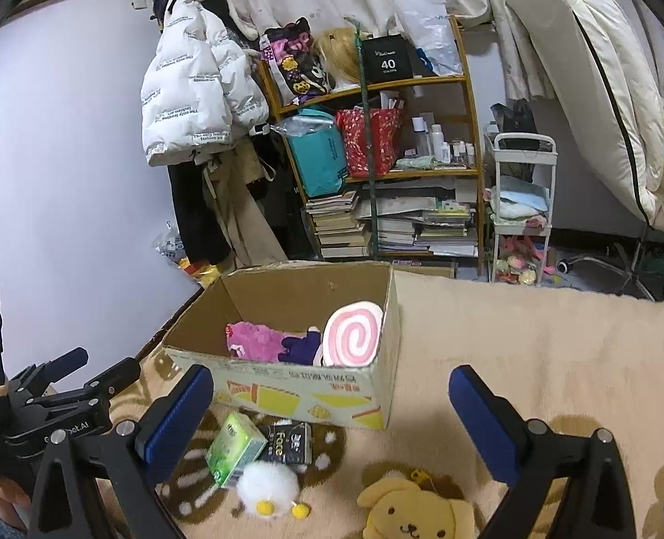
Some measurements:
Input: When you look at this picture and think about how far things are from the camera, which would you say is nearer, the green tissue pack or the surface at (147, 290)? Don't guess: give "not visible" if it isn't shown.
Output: the green tissue pack
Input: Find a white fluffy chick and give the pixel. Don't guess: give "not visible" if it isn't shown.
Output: (268, 485)
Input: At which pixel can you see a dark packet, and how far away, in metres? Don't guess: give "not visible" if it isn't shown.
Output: (287, 443), 0.248 metres
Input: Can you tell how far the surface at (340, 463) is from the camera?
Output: 0.233 metres
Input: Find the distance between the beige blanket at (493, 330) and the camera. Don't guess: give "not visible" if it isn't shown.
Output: 0.323 metres
